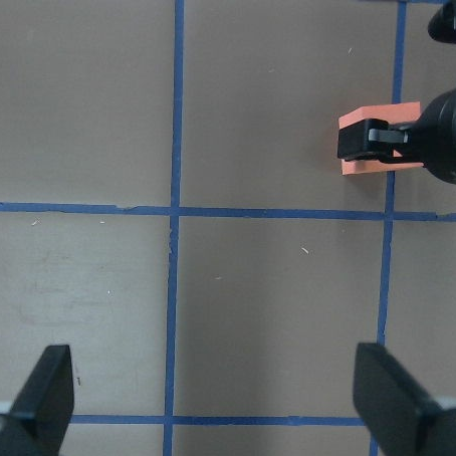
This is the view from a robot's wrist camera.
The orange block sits three hundred ninety millimetres from the gripper's fingertips.
